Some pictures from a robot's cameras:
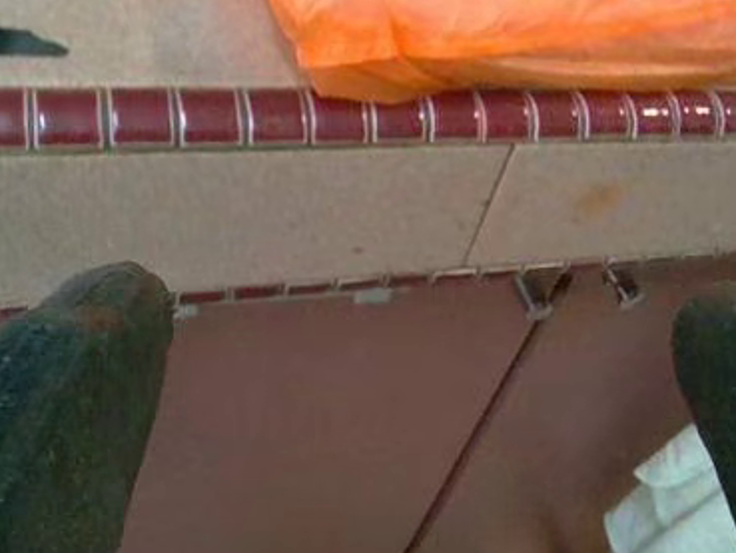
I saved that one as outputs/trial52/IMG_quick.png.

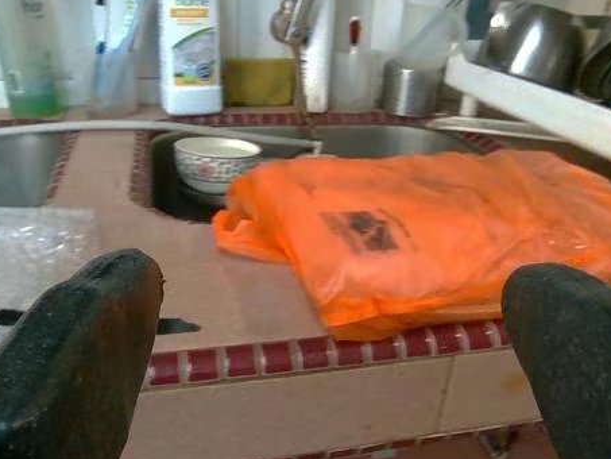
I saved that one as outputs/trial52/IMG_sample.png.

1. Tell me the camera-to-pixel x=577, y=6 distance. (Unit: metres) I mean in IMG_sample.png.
0.864
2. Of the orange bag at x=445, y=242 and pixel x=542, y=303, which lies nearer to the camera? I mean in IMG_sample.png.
pixel x=542, y=303
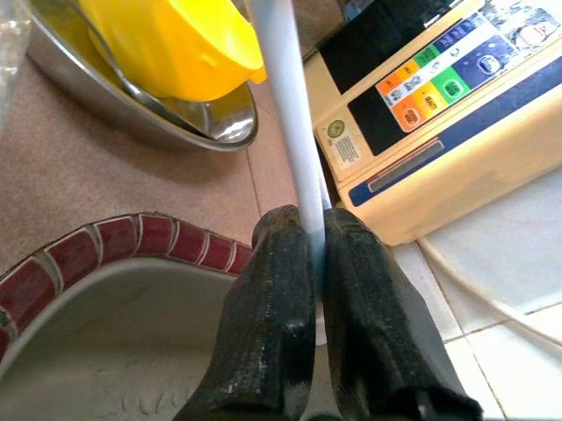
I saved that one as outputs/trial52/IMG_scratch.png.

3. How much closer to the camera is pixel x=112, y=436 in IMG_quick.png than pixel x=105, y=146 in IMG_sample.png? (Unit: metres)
0.510
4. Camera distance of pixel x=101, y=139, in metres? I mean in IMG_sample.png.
0.610
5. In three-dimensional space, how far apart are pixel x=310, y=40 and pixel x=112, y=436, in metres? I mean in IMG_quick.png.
0.168
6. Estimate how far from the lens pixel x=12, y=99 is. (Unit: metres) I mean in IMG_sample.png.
0.672
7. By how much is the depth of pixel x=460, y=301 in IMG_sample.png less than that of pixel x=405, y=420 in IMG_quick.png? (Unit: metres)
0.209
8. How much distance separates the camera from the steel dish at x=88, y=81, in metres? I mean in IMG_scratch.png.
0.139
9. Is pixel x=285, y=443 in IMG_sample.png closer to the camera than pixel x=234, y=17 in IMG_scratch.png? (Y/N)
N.
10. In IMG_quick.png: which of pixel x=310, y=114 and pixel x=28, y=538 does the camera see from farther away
pixel x=310, y=114
